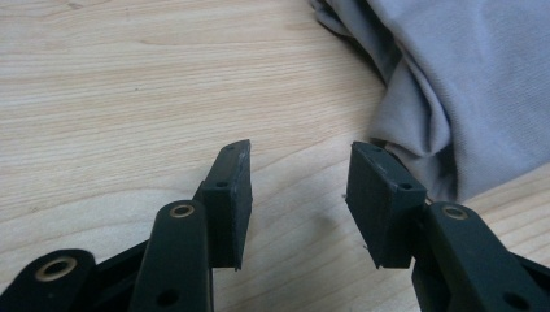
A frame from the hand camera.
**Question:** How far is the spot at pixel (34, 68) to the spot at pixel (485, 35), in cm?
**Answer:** Somewhere around 22.6 cm.

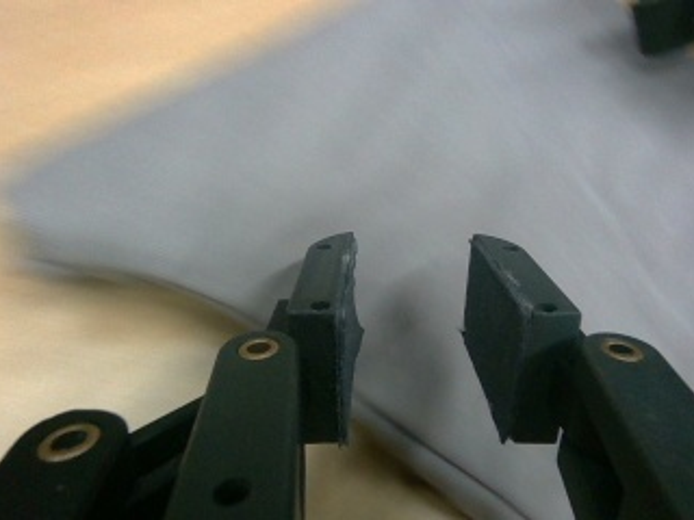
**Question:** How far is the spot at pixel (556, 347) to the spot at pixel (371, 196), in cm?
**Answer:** Somewhere around 9.4 cm.

